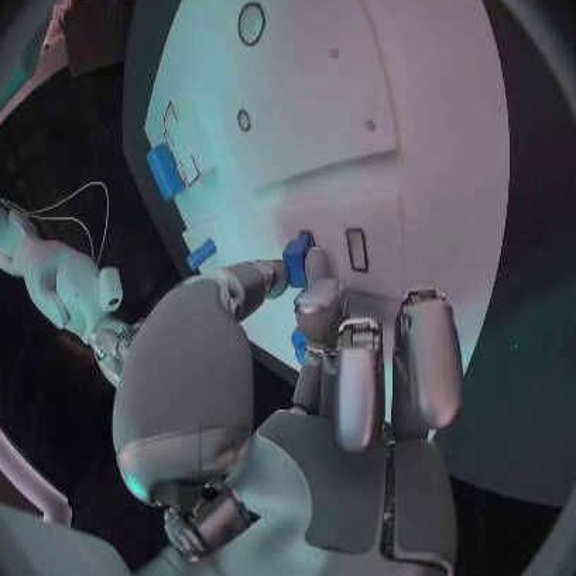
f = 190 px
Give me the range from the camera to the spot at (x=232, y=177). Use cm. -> ~15.5 cm
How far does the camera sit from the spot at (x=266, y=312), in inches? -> ~10.1 in
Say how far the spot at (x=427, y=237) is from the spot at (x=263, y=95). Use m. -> ~0.110 m
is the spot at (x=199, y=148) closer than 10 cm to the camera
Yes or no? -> no
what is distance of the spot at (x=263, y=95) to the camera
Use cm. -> ~9.3 cm
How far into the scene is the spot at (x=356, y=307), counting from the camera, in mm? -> ~137 mm
